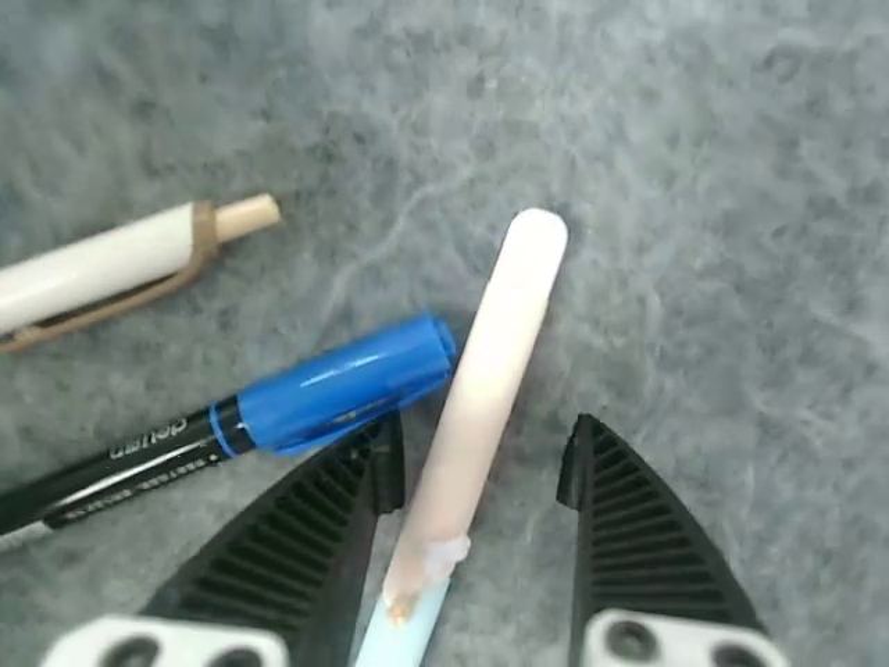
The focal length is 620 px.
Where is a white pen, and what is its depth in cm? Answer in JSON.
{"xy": [156, 253], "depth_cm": 11.5}
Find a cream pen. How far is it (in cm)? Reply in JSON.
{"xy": [434, 541], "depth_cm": 12.3}
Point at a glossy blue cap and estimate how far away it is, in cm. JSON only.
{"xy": [297, 410], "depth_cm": 11.7}
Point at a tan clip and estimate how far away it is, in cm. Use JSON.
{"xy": [29, 336], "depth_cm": 12.0}
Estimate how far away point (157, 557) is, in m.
0.127
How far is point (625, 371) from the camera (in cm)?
13.2
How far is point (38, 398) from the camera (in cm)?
12.5
